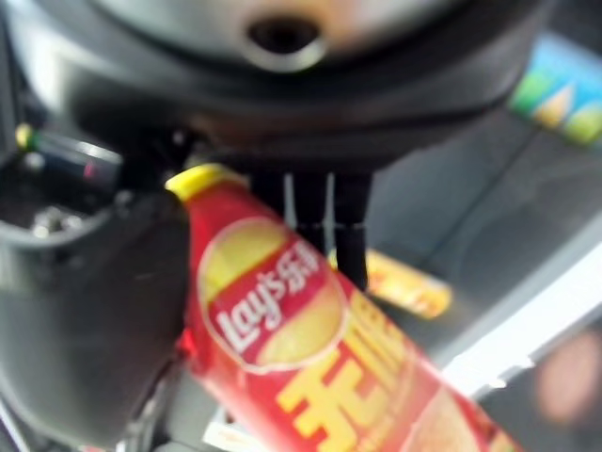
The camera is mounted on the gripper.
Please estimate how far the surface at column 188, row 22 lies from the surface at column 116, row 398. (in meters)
roughly 0.077m
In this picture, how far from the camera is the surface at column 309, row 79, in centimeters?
5.0cm from the camera.
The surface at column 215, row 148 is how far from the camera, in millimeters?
That's 65mm.
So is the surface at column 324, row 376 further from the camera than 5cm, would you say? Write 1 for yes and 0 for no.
1
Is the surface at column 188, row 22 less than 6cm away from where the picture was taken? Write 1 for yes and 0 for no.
1
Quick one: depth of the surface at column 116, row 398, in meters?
Looks like 0.065m.
